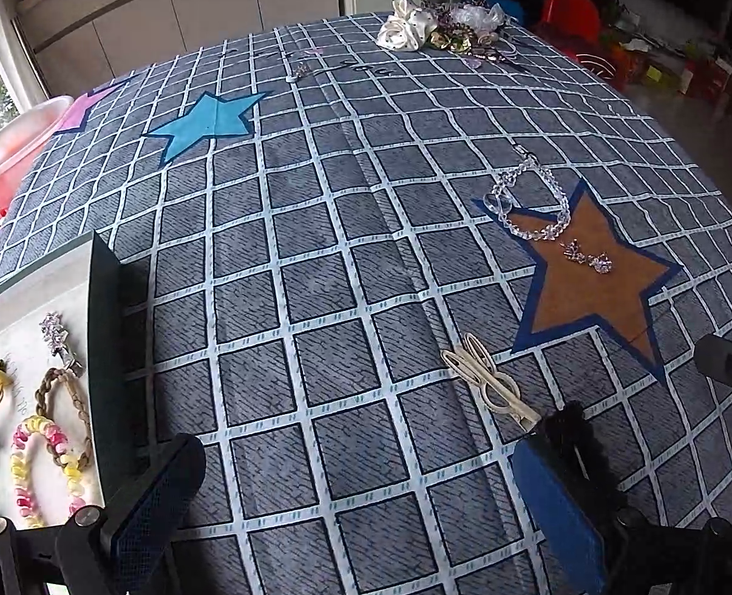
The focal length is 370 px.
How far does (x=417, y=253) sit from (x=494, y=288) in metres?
0.05

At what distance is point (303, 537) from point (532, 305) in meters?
0.16

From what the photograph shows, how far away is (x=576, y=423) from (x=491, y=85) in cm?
33.1

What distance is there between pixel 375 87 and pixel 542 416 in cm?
31.0

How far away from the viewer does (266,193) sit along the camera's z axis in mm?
235

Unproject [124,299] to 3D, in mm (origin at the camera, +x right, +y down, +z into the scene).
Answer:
(-147, -2, 194)

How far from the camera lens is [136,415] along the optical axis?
6.15 inches

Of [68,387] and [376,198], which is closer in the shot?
[68,387]

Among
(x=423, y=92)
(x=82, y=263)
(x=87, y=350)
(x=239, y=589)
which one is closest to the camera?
(x=239, y=589)

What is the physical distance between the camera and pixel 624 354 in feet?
0.56

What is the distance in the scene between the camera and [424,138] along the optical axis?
267 mm

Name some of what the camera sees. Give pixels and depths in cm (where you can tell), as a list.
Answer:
- small sparkly hairpin (589, 259): 20.3 cm
- black clip (576, 437): 14.4 cm
- cream hair clip (488, 379): 16.3 cm
- blue star (203, 121): 29.9 cm
- clear bead bracelet (528, 206)
- open tray (103, 303): 16.9 cm

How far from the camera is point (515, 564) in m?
0.12

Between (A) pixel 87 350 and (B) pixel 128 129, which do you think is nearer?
(A) pixel 87 350

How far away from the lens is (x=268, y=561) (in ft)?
0.40

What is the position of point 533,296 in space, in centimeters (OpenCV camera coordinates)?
(9.1, -0.2, 18.9)

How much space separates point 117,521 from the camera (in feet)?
0.19

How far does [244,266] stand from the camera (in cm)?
20.3
